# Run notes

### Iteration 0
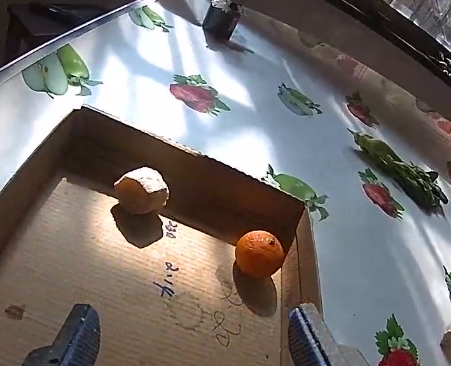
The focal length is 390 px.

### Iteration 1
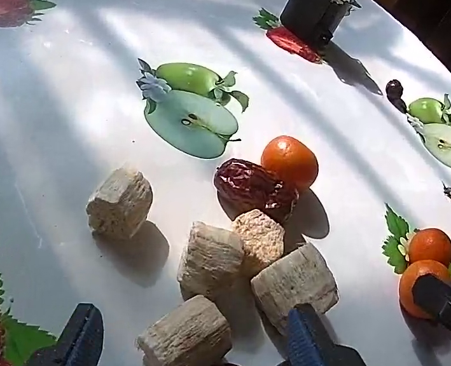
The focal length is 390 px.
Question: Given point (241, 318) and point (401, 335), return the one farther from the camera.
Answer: Point (401, 335) is the farther one.

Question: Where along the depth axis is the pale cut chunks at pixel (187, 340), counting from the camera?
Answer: It's roughly 124 mm from the lens.

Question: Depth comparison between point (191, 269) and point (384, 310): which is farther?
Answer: Point (384, 310) lies farther out.

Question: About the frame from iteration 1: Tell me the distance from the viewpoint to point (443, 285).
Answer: It's roughly 170 mm from the lens.

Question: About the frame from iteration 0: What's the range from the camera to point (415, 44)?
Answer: It's 1301 mm away.

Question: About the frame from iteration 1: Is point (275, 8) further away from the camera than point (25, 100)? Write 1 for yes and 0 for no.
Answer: 1

